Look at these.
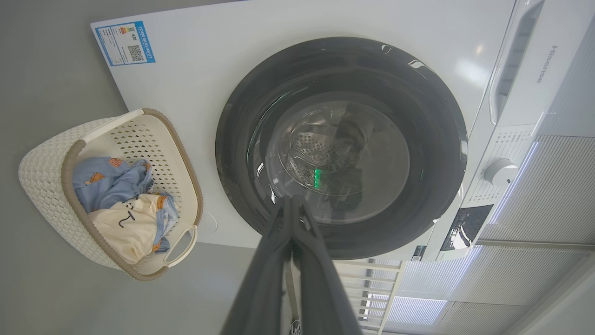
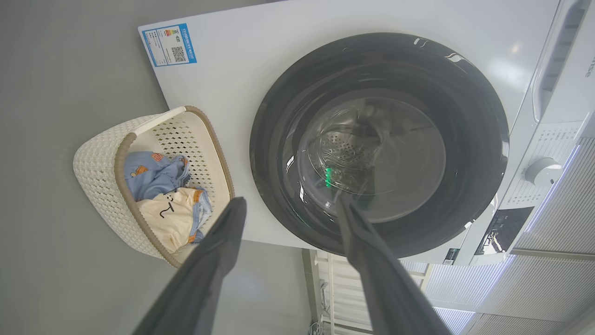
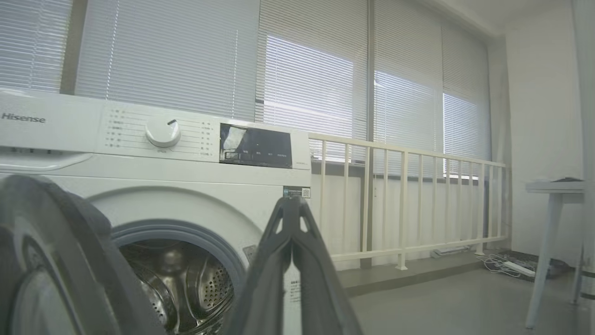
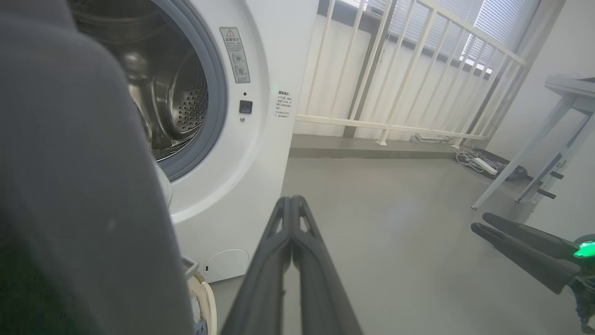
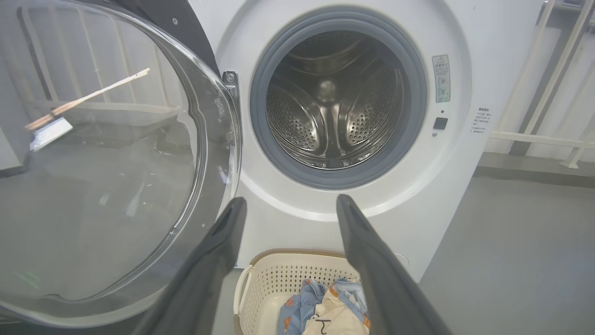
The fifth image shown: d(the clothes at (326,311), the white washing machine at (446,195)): 33.8cm
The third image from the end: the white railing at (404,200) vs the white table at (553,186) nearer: the white table
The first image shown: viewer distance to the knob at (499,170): 41.6cm
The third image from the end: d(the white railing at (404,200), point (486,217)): 95.8cm
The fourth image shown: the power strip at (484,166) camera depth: 175.4cm
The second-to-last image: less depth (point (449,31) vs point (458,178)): point (449,31)
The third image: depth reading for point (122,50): 108.4cm
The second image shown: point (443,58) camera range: 31.6cm
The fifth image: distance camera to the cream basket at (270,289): 55.3cm
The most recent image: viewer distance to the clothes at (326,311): 45.4cm
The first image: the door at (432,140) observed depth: 39.0cm
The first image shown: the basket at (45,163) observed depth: 28.8cm
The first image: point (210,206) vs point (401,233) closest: point (401,233)
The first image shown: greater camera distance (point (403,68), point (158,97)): point (158,97)
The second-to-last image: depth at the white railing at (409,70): 136.6cm
